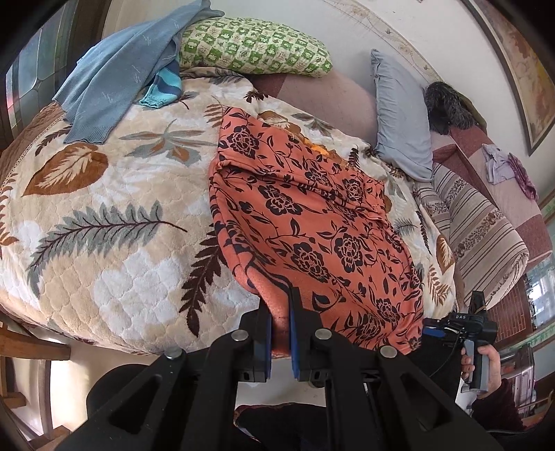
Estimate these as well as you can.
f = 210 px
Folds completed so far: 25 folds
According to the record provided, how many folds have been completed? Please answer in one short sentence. A total of 25 folds have been completed.
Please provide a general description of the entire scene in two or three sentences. An orange garment with a dark floral pattern is spread out on a bed covered by a cream quilt with a leaf print. Pillows and other fabrics lie around the edges of the bed, including a green patterned pillow and a blue cloth. Dark gripper parts extend into the foreground, and a hand holding a black device is visible at the right.
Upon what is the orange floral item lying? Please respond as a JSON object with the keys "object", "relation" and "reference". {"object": "orange floral garment", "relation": "on", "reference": "leaf-print quilt"}
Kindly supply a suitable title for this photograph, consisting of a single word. Bedroom
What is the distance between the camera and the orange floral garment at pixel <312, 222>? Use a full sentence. In this image, the depth of the orange floral garment at pixel <312, 222> is roughly 344 millimeters.
